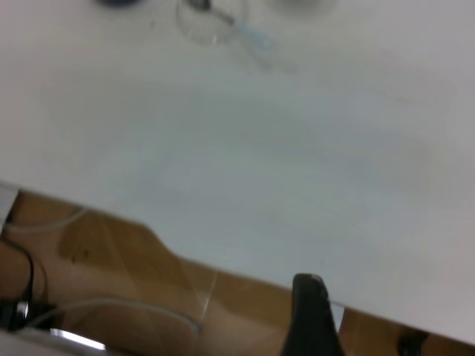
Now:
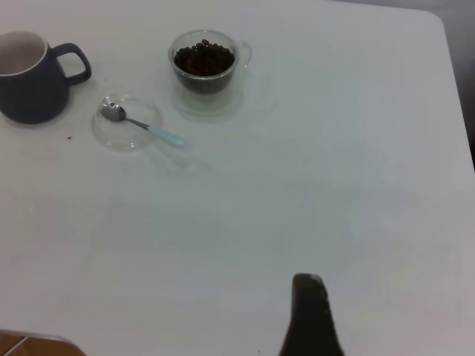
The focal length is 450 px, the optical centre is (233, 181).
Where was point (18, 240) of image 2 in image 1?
[102, 126]
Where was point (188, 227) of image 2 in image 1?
[263, 134]
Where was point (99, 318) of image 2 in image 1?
[172, 210]
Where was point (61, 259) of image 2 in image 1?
[140, 150]
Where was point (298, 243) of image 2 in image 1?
[376, 164]
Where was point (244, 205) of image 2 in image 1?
[324, 118]
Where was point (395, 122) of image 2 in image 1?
out of view
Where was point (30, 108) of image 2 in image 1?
out of view
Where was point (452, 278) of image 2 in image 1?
out of view
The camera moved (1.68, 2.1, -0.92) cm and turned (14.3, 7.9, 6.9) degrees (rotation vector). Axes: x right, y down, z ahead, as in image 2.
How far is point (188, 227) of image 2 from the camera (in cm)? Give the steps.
Same point in image 1: (263, 134)
Lens distortion: small
With the camera's turn undone = (263, 134) rotated by (-14.3, -7.9, -6.9) degrees = (202, 247)
Disparity in y = 247 - 227 = 20 px
Pixels from centre = 247 - 181 = 66 px
Depth = (focal length · move down - pixels from centre · move ahead) / disparity = (450 · 2.1 - 66 · (-0.92)) / 20 = (945 - (-60.72)) / 20 = 1005.72 / 20 = 50.3 cm
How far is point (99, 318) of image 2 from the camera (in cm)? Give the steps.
Same point in image 1: (172, 210)
Lens distortion: small
With the camera's turn undone = (172, 210) rotated by (-14.3, -7.9, -6.9) degrees = (114, 342)
Disparity in y = 342 - 318 = 24 px
Pixels from centre = 342 - 181 = 161 px
Depth = (focal length · move down - pixels from centre · move ahead) / disparity = (450 · 2.1 - 161 · (-0.92)) / 24 = (945 - (-148.12)) / 24 = 1093.12 / 24 = 45.5 cm
